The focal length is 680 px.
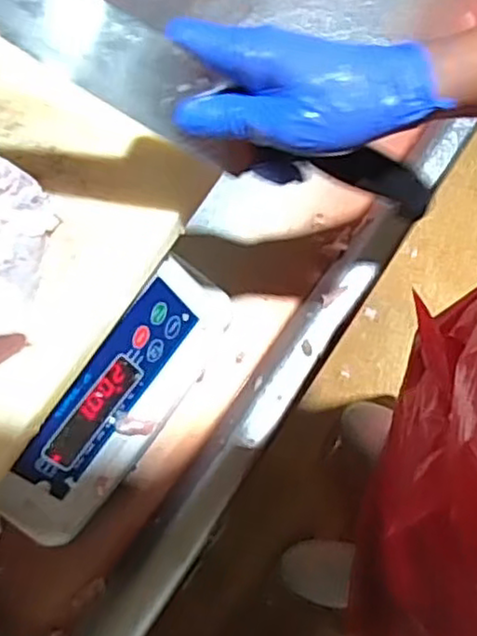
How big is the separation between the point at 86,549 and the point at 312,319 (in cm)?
25.5

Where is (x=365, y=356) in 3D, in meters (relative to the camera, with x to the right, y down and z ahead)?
(0.274, 0.074, 1.465)

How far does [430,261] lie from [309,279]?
0.99 metres

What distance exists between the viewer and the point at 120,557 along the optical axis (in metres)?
0.57

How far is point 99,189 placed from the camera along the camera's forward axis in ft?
1.51

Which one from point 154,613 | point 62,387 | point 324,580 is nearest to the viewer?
point 62,387

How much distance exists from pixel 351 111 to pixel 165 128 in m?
0.10

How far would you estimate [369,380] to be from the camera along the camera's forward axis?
56.81 inches

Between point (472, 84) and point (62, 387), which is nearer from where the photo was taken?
point (472, 84)

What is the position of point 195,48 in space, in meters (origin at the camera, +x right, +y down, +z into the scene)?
(-0.022, -0.142, 0.338)

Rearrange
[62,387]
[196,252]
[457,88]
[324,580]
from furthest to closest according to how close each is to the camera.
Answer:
[324,580], [196,252], [62,387], [457,88]

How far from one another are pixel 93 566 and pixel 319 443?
896 mm

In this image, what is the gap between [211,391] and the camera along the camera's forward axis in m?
0.60

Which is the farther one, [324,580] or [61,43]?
[324,580]

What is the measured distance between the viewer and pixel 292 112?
33.1 centimetres

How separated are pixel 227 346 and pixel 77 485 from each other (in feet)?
0.55

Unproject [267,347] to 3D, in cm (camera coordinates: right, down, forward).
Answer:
(2.6, 2.2, 60.7)

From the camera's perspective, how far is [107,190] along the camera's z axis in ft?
1.51

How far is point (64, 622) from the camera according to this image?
0.55 meters

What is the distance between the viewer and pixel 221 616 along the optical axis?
51.78 inches

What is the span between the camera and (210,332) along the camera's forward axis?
608 millimetres

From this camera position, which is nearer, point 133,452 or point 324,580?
point 133,452

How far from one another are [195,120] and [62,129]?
0.531 feet
